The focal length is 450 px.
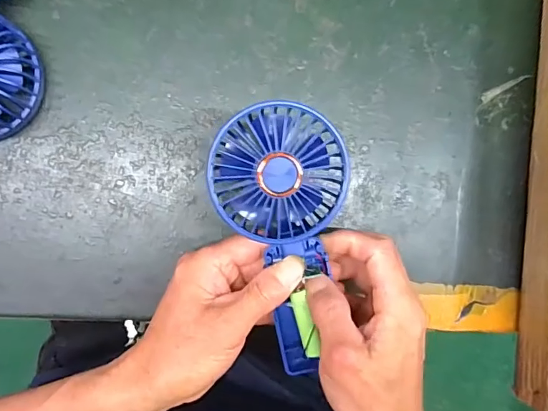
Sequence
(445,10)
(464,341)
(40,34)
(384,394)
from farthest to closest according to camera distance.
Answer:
(464,341) > (445,10) > (40,34) > (384,394)

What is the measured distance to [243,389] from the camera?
15.49 inches

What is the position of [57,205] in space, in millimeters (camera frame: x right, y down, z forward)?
(-159, 0, 325)

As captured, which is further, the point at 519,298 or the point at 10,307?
the point at 519,298

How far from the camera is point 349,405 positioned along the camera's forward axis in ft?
0.881

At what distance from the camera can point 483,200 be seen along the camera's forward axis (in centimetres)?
37.6

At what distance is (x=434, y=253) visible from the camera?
1.205 ft

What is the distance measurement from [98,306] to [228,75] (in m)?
0.199

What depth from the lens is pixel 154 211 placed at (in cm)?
33.6

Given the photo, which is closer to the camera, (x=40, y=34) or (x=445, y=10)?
(x=40, y=34)

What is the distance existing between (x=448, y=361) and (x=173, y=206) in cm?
103.1

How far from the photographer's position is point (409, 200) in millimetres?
363

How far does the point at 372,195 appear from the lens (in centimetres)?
35.9

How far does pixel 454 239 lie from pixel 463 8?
0.184 m

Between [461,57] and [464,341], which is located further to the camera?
[464,341]

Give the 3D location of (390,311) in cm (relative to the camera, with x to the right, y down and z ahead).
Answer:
(7.0, 6.4, 27.4)

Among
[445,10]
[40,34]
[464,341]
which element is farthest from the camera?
[464,341]

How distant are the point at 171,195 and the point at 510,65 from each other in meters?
0.291

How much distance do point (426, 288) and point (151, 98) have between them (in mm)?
261

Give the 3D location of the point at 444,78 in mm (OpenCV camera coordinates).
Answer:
(135, -101, 361)

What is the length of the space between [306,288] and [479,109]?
0.207 metres

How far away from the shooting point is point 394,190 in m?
0.362

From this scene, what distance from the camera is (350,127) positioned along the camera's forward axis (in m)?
0.355
